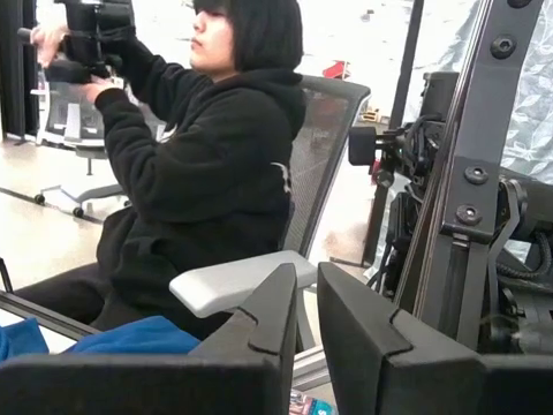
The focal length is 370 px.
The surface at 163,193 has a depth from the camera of 50 centimeters.
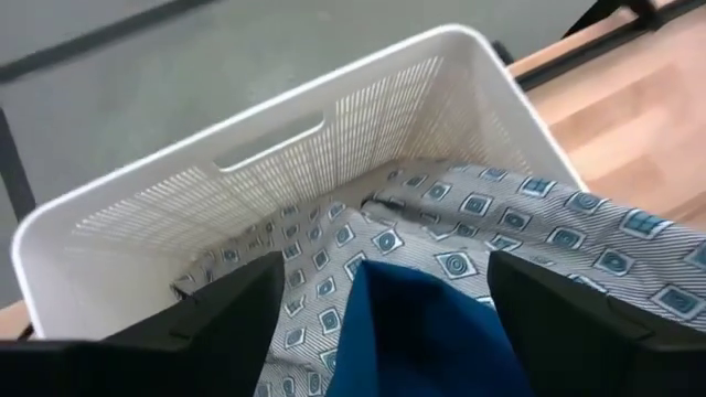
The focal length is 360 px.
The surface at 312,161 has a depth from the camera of 31 centimeters.
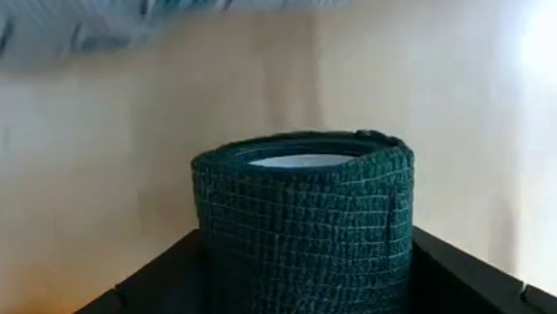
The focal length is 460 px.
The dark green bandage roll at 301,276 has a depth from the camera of 9 centimeters.
